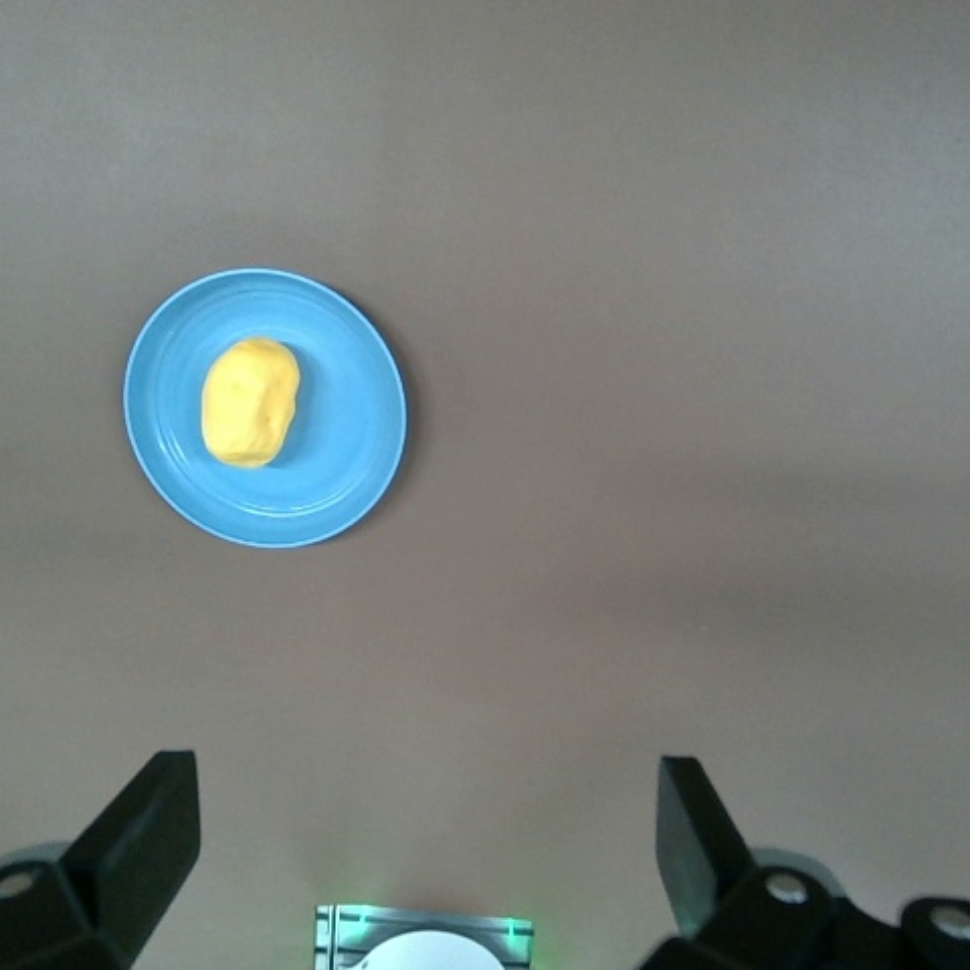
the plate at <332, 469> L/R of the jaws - left
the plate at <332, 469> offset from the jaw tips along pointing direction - 421 millimeters
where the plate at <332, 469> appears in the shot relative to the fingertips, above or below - above
